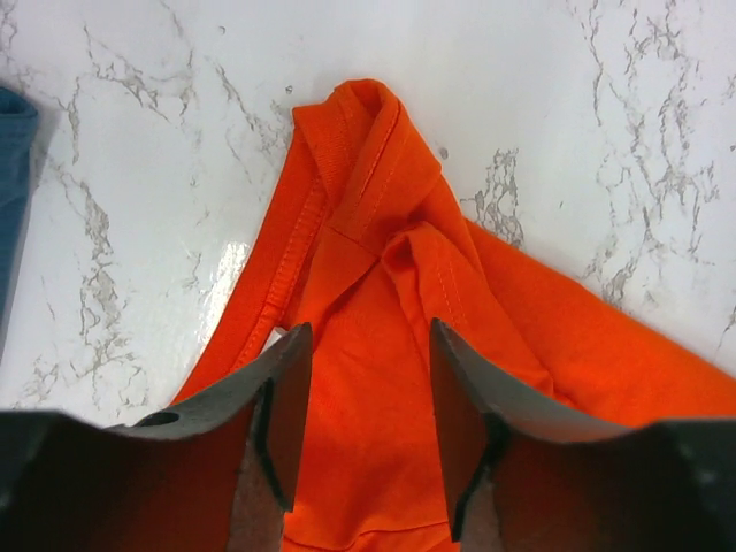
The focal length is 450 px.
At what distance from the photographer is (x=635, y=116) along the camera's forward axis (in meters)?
0.228

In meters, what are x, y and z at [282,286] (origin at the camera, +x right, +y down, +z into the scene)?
(-0.044, 0.005, 0.214)

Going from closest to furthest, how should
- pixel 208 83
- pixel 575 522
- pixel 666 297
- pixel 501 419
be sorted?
pixel 575 522, pixel 501 419, pixel 208 83, pixel 666 297

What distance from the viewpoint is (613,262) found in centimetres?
23.7

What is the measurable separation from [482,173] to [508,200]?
0.020 metres

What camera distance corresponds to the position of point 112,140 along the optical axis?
0.205 m

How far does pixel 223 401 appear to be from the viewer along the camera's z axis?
0.085 metres

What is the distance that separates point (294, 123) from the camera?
209 mm

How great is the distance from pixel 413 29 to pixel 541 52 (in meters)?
0.064

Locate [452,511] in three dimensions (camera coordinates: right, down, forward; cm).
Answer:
(1.9, 5.8, 11.1)

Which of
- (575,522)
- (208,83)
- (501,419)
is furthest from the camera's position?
(208,83)

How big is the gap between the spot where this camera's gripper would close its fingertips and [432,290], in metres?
0.066

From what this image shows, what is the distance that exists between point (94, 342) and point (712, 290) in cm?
32.3

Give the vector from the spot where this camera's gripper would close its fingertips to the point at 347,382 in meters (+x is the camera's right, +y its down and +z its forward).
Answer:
(-0.011, 0.033, 0.073)

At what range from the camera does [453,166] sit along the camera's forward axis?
0.222 metres

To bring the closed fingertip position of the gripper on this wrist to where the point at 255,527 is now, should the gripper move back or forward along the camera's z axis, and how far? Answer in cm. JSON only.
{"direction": "back", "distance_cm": 6.7}

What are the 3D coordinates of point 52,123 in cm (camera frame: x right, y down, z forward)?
(-14.5, -6.9, 20.1)

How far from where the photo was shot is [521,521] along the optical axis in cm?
6.4

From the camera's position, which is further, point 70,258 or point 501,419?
point 70,258

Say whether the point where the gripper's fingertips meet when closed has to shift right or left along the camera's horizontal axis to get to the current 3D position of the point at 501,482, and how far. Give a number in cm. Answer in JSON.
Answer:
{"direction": "right", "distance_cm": 2.1}

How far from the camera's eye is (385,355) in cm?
22.3

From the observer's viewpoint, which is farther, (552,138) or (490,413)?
(552,138)

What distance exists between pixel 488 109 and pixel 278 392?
17.9 centimetres

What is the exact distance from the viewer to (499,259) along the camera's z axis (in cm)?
22.1

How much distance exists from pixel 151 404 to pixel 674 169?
0.965 ft

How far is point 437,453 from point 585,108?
0.624ft

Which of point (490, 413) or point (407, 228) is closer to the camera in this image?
point (490, 413)
